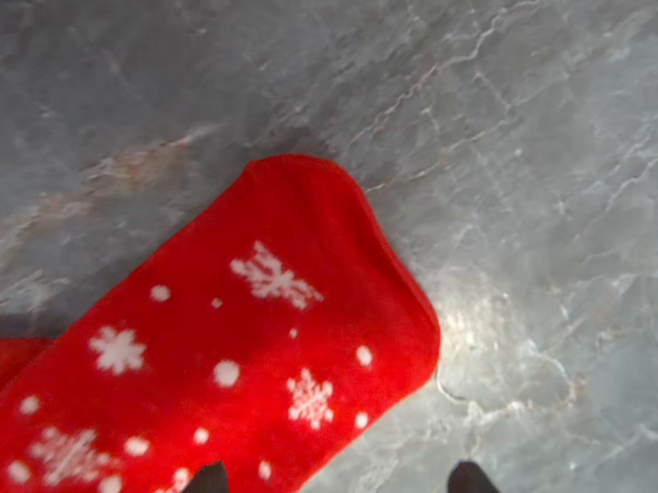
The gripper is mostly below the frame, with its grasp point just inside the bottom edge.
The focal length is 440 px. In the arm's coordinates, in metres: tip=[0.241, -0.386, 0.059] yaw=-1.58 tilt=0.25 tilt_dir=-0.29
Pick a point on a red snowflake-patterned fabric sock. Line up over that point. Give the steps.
Red snowflake-patterned fabric sock: pixel (261, 341)
Where the gripper would land: (323, 415)
Gap right in the picture: about -0.016 m
Gap up in the picture: about 0.021 m
Picture right, in the arm's axes = (cos(yaw), sin(yaw)) = (cos(-1.58), sin(-1.58)) = (-0.009, -1.000)
Picture up, in the arm's axes = (-sin(yaw), cos(yaw)) = (1.000, -0.009)
Move = gap right * picture right + gap up * picture up = -0.016 * (-0.009, -1.000) + 0.021 * (1.000, -0.009) = (0.021, 0.016) m
New position = tip + move = (0.241, -0.386) + (0.021, 0.016) = (0.262, -0.370) m
Length of the move = sqrt(0.021^2 + 0.016^2) = 0.026 m
Lined up to begin with (within 0.02 m)? 0.026 >= 0.02, so no
